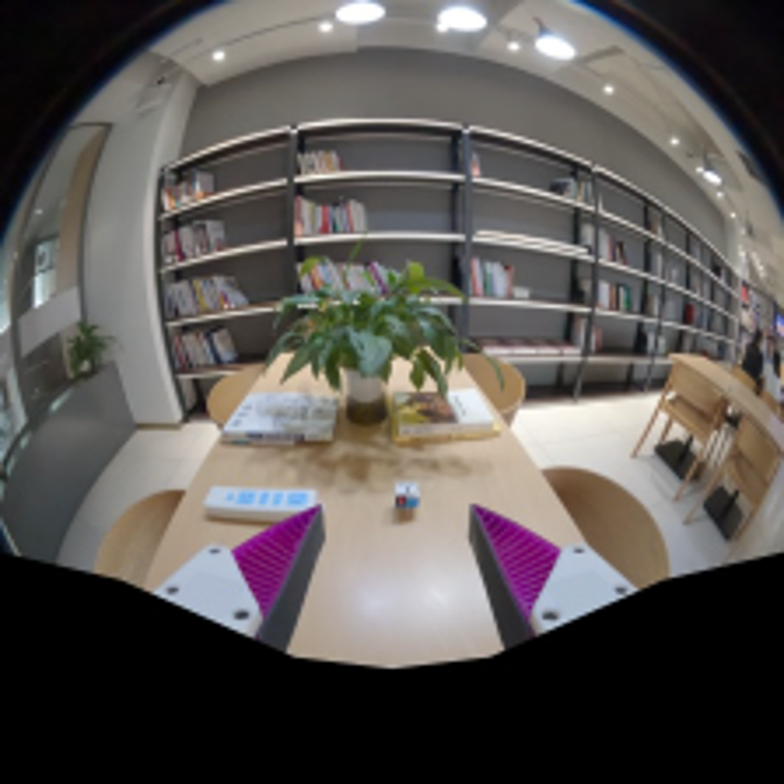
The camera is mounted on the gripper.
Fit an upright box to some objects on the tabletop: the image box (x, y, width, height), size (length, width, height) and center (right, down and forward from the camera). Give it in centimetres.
- small puzzle cube: [396, 483, 24, 25]; [3.2, 2.0, 5.0]; [2.3, 16.6, 44.3] cm

